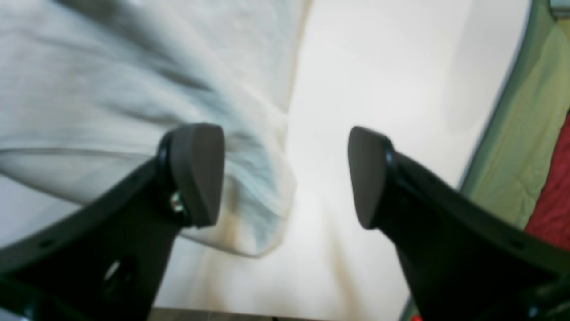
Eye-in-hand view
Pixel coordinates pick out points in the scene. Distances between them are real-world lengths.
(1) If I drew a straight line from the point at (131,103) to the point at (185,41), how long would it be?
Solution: 4.9 centimetres
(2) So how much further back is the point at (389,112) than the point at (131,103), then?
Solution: 8.1 centimetres
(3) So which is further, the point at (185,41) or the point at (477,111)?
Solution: The point at (477,111)
